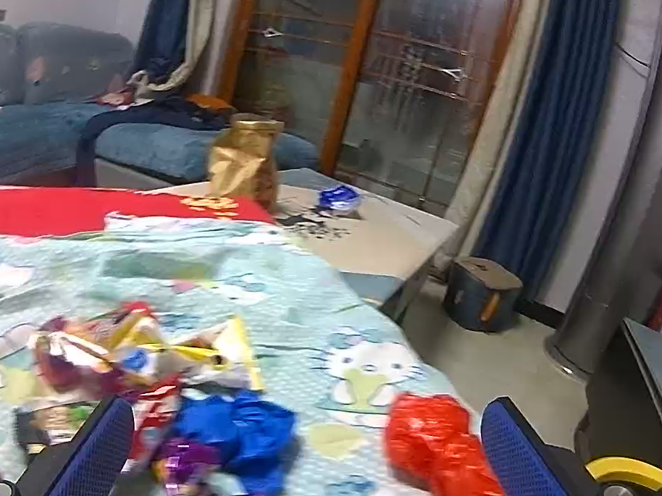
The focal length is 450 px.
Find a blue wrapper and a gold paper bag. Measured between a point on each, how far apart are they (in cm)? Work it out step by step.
Blue wrapper: pixel (340, 198), depth ≈ 133.1 cm
Gold paper bag: pixel (247, 159), depth ≈ 104.5 cm
Difference across the image ≈ 24.7 cm
Depth difference = 133.1 - 104.5 = 28.6 cm
Total distance = sqrt(difference across the image^2 + depth difference^2) = sqrt(24.7^2 + 28.6^2) = 37.8 cm
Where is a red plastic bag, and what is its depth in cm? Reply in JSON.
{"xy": [446, 460], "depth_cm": 22.8}
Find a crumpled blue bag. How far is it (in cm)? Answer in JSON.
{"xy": [242, 439], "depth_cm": 23.5}
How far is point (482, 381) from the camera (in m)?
1.461
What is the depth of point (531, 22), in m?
1.588
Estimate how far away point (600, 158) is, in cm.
173.0
